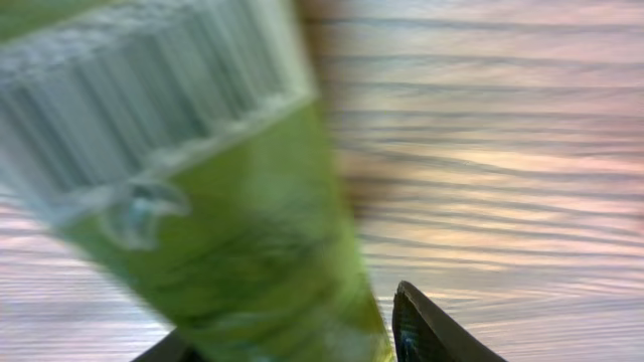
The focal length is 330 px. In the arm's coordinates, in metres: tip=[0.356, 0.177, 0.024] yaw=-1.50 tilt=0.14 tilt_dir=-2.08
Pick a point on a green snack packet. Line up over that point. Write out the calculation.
Green snack packet: pixel (166, 154)
Spot straight below the gripper: (309, 236)
Offset right in the image: about -0.037 m
Offset up in the image: about 0.043 m
Image right, in the arm's axes = (cos(yaw), sin(yaw)) = (cos(-1.50), sin(-1.50)) = (0.071, -0.997)
Image up, in the arm's axes = (-sin(yaw), cos(yaw)) = (0.997, 0.071)
Move = offset right * image right + offset up * image up = -0.037 * (0.071, -0.997) + 0.043 * (0.997, 0.071) = (0.040, 0.040) m
Goal = tip + move = (0.356, 0.177) + (0.040, 0.040) = (0.396, 0.217) m
Length of the move = sqrt(0.040^2 + 0.040^2) = 0.057 m
Lined up before moving (within 0.02 m)? 0.057 >= 0.02, so no
